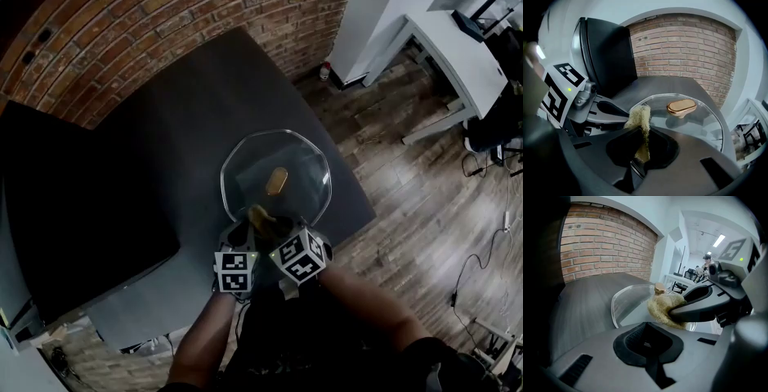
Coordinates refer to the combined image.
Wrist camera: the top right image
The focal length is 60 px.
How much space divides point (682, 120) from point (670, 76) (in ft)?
1.744

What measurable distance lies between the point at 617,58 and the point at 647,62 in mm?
398

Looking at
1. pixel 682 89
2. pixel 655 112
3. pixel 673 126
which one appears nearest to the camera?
pixel 673 126

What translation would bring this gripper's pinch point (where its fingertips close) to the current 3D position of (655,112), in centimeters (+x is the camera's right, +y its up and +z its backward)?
(4.7, -0.1, -9.1)

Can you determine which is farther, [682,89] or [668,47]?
[668,47]

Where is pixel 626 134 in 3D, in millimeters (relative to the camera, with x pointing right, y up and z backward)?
(-24, -50, -66)

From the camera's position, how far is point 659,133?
2.95 inches

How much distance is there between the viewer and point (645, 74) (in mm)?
705

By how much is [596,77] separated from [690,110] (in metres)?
0.376

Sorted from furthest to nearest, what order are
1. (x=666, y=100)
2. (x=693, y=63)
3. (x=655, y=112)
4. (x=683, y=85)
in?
1. (x=693, y=63)
2. (x=683, y=85)
3. (x=666, y=100)
4. (x=655, y=112)

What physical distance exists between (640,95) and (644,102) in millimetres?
75

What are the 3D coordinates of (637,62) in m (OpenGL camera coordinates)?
(-0.092, 0.426, -0.663)

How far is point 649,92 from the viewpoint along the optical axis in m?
0.328

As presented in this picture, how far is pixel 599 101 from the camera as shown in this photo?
0.112 m

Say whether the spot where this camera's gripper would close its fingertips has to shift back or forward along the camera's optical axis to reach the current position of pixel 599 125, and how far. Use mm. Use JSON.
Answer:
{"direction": "back", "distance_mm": 24}

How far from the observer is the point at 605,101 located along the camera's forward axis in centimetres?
13.1

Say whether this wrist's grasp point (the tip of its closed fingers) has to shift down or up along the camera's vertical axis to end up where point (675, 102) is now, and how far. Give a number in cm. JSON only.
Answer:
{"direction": "up", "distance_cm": 4.0}

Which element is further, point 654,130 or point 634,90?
point 634,90

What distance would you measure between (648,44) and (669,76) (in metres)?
0.417

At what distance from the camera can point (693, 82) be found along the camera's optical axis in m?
0.403

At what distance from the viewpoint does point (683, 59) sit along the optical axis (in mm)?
450

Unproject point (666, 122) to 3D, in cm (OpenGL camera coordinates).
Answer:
(6.5, -7.6, -15.6)

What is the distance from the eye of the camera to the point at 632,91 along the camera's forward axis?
1.196 feet

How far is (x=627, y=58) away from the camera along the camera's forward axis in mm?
376

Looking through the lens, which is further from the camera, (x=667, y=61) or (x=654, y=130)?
(x=667, y=61)

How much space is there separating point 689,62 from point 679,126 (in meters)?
0.625

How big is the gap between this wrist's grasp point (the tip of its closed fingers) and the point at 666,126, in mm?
83
